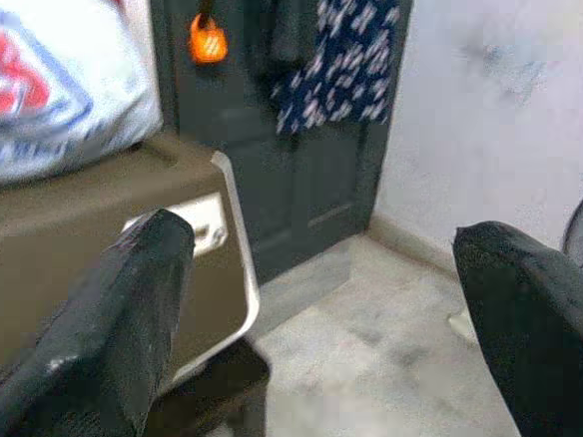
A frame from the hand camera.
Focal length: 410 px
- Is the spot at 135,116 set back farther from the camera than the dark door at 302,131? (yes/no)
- no
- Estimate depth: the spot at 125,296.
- about 6.4 cm
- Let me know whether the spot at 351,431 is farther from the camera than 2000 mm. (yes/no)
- no
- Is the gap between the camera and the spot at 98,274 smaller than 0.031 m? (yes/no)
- no
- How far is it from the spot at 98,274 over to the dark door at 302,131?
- about 115.8 cm
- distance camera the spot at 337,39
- about 101.6 cm
